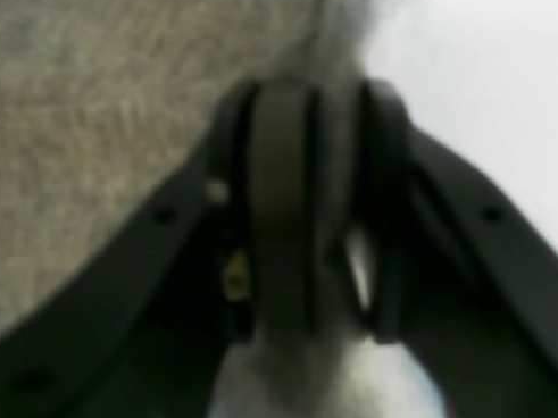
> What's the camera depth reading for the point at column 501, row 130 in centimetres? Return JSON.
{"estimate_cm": 11.5}
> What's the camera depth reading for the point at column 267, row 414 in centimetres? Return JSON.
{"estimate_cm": 11.0}
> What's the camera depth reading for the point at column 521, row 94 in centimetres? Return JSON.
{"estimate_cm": 11.5}
